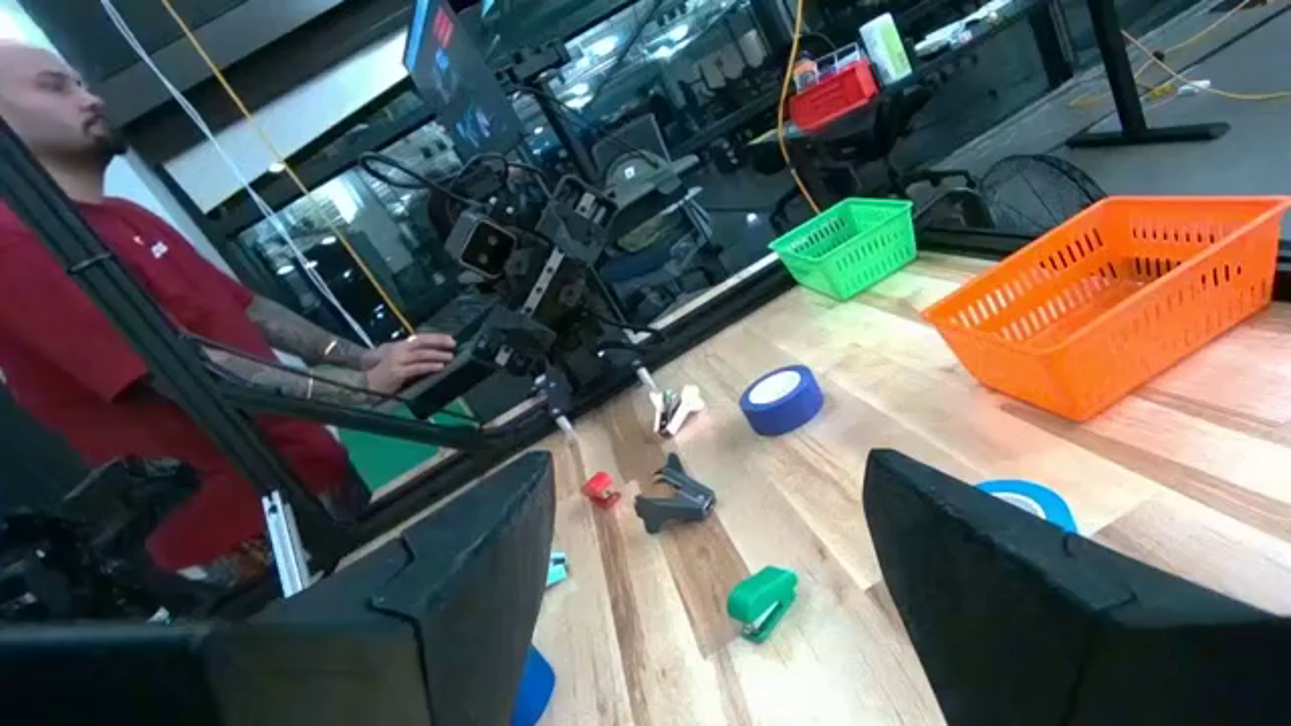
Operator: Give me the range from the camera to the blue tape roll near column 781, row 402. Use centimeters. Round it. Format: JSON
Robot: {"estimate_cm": 49}
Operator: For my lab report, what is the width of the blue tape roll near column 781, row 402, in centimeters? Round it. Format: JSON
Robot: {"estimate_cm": 6}
